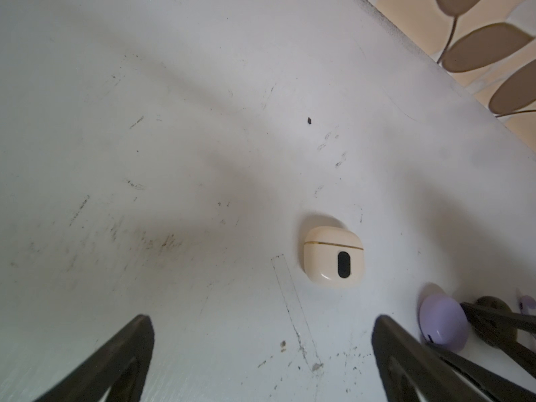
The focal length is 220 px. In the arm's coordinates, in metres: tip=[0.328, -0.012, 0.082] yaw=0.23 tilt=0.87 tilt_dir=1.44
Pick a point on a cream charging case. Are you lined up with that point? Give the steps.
Cream charging case: pixel (334, 260)
Going straight down, the gripper lands at: (221, 311)
Offset right in the image: about 0.081 m
Offset up in the image: about 0.033 m
Image right, in the arm's axes = (cos(yaw), sin(yaw)) = (cos(0.23), sin(0.23)) = (0.974, 0.228)
Image up, in the arm's axes = (-sin(yaw), cos(yaw)) = (-0.228, 0.974)
Move = offset right * image right + offset up * image up = 0.081 * (0.974, 0.228) + 0.033 * (-0.228, 0.974) = (0.071, 0.051) m
Goal = tip + move = (0.328, -0.012) + (0.071, 0.051) = (0.399, 0.039) m
Distance to move = sqrt(0.071^2 + 0.051^2) = 0.087 m
Lined up (within 0.02 m)? 0.087 >= 0.02, so no
